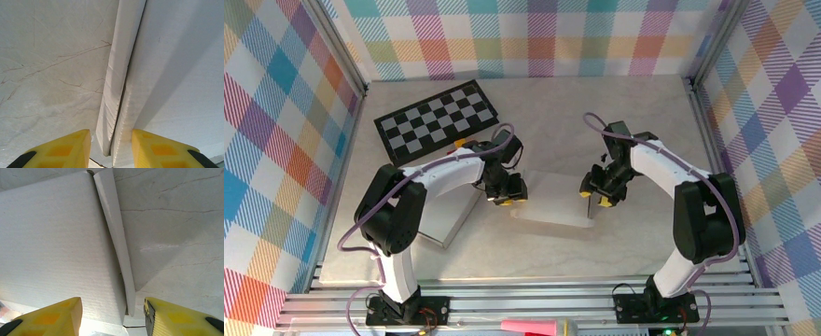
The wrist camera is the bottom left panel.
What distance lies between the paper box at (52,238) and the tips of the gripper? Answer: 67mm
